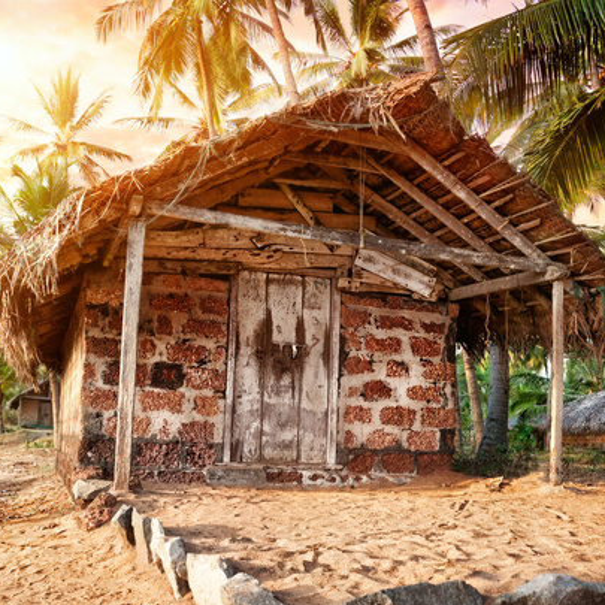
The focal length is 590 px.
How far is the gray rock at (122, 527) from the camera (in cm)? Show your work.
Edge pixels: (125, 504), (127, 545)
Actual size ≈ 27.8 cm
Size in the image = √((127 − 125)² + (545 − 504)²) = 41 px
Distance from the camera = focal length × actual size ÷ size in the image = 590 × 27.8 ÷ 41 = 400.0 cm
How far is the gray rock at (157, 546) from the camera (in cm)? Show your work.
Edge pixels: (158, 519), (156, 566)
Actual size ≈ 27.2 cm
Size in the image = √((158 − 156)² + (566 − 519)²) = 47 px
Distance from the camera = focal length × actual size ÷ size in the image = 590 × 27.2 ÷ 47 = 341.4 cm
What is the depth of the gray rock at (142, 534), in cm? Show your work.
Edge pixels: (141, 514), (142, 564)
Actual size ≈ 31.1 cm
Size in the image = √((142 − 141)² + (564 − 514)²) = 50 px
Distance from the camera = focal length × actual size ÷ size in the image = 590 × 31.1 ÷ 50 = 367.0 cm
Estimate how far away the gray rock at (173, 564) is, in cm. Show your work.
Edge pixels: (168, 537), (183, 596)
Actual size ≈ 31.8 cm
Size in the image = √((183 − 168)² + (596 − 537)²) = 61 px
Distance from the camera = focal length × actual size ÷ size in the image = 590 × 31.8 ÷ 61 = 307.6 cm
